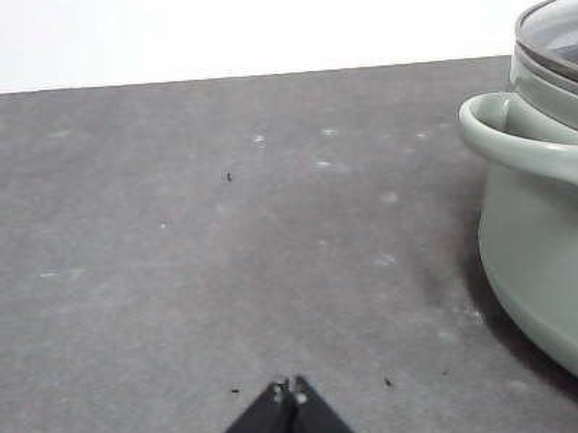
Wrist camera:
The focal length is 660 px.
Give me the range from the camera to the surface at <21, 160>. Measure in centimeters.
57.8
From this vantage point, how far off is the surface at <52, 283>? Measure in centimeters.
39.4
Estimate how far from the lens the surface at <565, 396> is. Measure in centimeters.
28.9
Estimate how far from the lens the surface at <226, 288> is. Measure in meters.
0.380
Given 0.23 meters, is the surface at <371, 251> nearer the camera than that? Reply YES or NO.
NO
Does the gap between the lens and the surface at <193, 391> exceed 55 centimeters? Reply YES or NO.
NO
